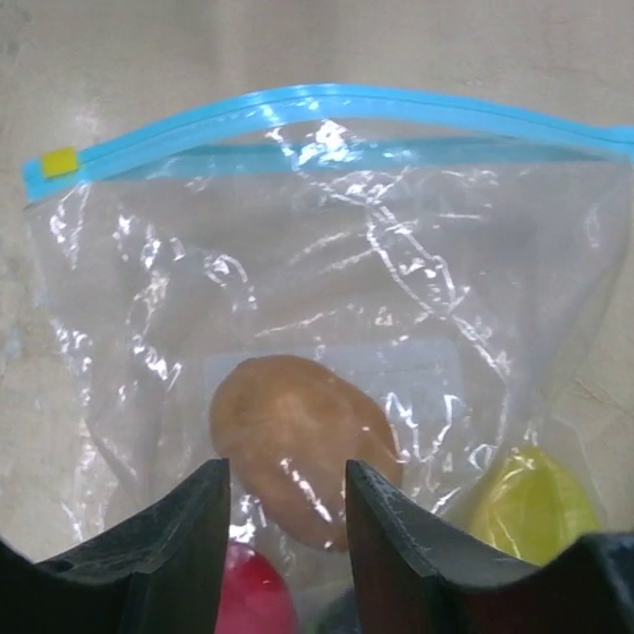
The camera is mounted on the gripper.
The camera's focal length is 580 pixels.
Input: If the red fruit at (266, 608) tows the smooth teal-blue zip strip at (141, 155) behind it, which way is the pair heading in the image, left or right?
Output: Right.
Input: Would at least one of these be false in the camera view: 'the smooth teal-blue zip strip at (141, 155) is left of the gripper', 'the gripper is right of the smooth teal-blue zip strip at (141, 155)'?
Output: No.
